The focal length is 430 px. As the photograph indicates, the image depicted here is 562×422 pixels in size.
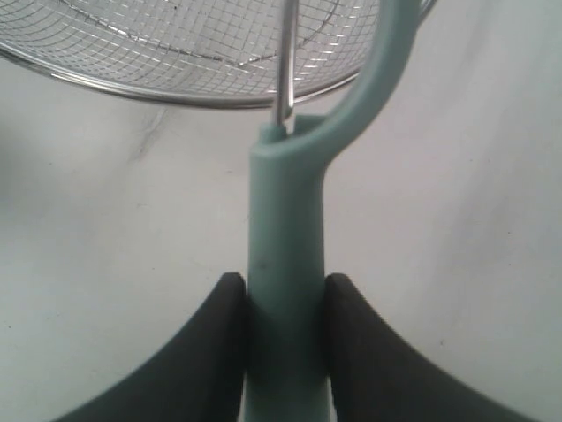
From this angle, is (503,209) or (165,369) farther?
(503,209)

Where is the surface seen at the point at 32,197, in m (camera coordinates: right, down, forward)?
(-0.144, -0.008, 0.255)

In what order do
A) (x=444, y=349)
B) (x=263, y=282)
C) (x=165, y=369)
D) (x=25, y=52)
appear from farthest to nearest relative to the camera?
1. (x=444, y=349)
2. (x=25, y=52)
3. (x=263, y=282)
4. (x=165, y=369)

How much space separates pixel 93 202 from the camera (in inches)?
10.02

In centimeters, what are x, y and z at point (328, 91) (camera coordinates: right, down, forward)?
(2.1, -5.3, 19.2)

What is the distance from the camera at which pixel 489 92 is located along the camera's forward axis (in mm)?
252

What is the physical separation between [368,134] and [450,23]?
8.2 cm

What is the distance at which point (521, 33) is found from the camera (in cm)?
25.2

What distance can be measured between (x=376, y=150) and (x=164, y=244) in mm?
134

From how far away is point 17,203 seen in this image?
0.26 m

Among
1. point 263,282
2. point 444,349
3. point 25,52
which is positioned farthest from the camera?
point 444,349

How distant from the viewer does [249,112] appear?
25.4 cm

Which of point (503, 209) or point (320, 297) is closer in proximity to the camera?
point (320, 297)

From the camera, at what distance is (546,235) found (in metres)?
0.25

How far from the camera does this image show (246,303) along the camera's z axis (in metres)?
0.11

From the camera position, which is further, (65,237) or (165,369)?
(65,237)

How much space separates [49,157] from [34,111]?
2.9 centimetres

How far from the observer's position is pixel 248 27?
25.3 cm

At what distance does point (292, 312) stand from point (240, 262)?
146mm

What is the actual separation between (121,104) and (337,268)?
0.520 feet

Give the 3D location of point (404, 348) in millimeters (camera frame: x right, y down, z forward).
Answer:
(23, 25, 81)

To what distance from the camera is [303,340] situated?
10.9 centimetres

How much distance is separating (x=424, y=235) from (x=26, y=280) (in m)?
0.23
